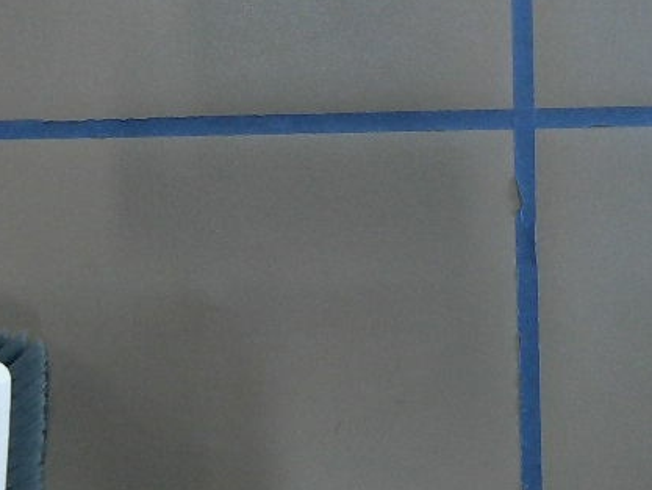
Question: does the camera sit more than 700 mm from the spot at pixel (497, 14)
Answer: nope

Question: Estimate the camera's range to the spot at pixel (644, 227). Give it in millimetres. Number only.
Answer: 366

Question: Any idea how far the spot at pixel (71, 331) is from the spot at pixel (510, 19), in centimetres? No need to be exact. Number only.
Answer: 27

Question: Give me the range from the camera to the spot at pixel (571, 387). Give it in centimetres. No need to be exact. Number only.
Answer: 36

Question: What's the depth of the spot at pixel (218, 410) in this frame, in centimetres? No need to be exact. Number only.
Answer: 36

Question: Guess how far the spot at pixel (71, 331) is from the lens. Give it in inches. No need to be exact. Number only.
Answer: 14

